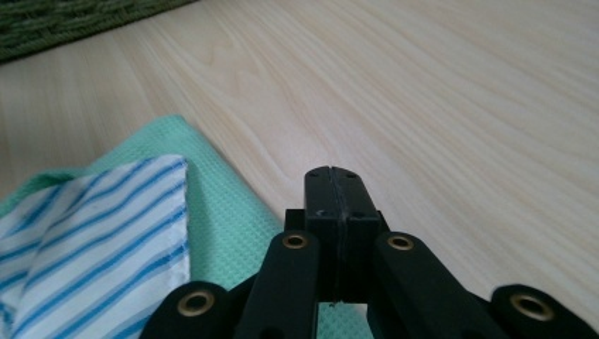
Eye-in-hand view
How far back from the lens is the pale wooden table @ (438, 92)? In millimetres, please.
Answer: Depth: 193 mm.
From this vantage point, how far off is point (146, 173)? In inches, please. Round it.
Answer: About 6 in from the camera.
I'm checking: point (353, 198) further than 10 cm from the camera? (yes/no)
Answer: no
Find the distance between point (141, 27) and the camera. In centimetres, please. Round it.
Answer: I'd say 25 cm.
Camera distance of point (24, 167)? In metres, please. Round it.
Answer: 0.17 m.
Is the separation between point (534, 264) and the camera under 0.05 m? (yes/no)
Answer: no
